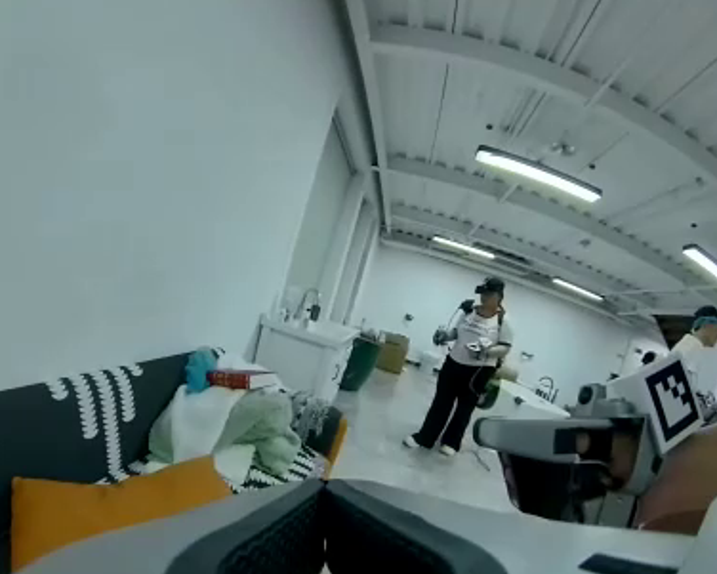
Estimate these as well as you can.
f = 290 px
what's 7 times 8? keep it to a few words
it's 56
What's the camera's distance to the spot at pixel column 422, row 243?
5.01 m
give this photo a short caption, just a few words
robot's view of a bright white workspace
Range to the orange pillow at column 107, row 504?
0.32 m
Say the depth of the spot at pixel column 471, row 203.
3.90 m
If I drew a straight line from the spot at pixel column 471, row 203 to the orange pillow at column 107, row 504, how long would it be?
4.39 m
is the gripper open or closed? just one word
closed
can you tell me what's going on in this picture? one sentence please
a tilted view of a big white room with a person standing in a headset and holding controllers, a white sink cabinet by the wall, and a dark couch with an orange pillow and a pile of cloths on it.
